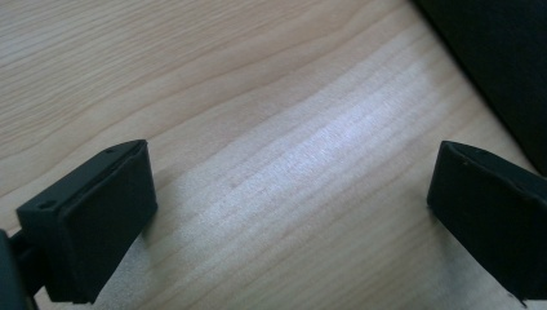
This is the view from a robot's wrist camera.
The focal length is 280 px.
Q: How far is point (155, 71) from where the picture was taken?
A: About 0.118 metres
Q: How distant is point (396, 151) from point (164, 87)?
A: About 0.096 metres
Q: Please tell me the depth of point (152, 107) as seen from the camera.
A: About 0.112 metres
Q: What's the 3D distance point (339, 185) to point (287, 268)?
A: About 0.034 metres
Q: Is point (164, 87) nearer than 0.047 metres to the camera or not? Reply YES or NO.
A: NO
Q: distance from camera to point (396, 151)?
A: About 0.107 metres
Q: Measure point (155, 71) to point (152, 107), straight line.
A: About 0.018 metres
